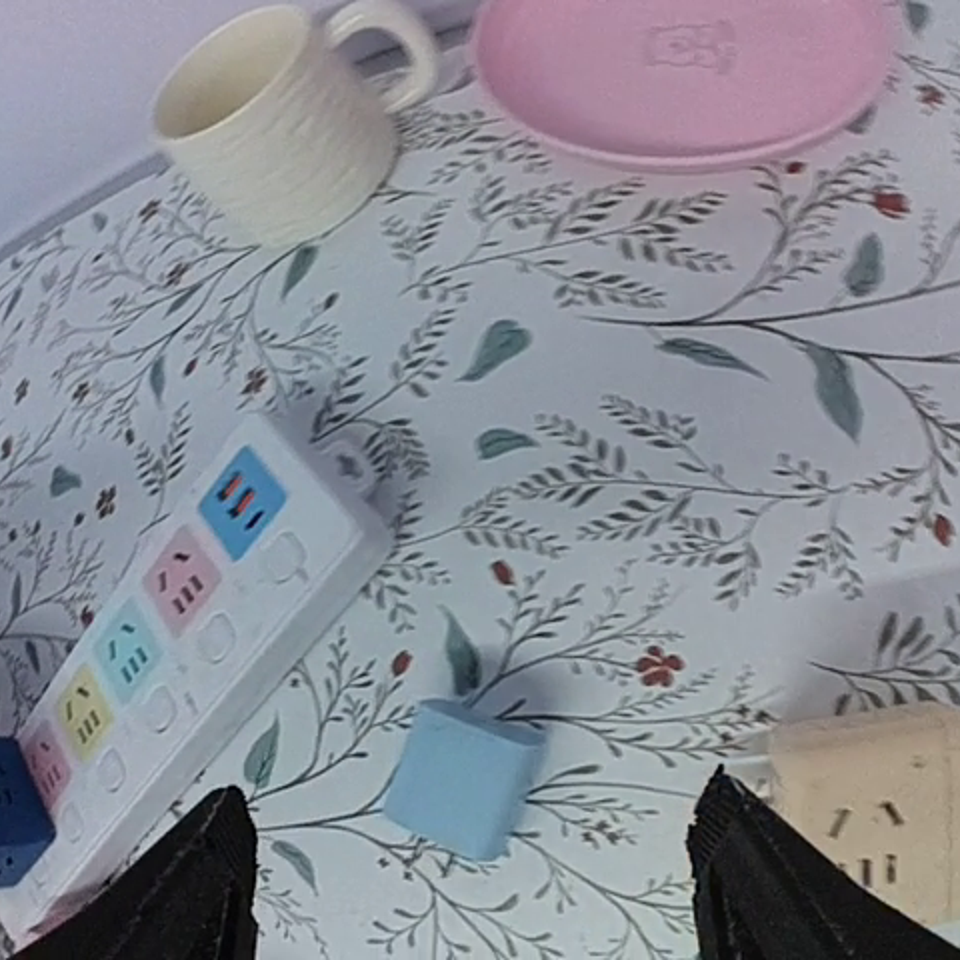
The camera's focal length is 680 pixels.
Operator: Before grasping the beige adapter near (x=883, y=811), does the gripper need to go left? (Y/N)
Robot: N
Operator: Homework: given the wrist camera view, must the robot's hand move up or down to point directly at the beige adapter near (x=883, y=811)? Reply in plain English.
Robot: Direction: down.
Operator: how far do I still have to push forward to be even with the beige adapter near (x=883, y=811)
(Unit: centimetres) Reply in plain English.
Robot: Something like 1.9 cm.
